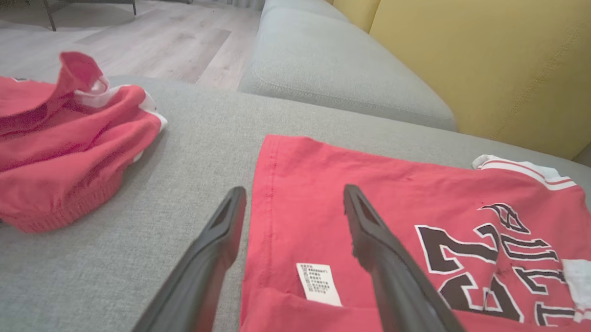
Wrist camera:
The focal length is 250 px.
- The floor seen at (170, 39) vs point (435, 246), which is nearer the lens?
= point (435, 246)
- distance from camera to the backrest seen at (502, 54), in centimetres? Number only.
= 58.8
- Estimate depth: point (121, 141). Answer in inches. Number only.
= 7.3
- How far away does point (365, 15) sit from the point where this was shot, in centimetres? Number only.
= 150.2
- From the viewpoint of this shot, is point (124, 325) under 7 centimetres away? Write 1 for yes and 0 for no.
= 0
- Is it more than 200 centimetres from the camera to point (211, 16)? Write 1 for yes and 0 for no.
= 1
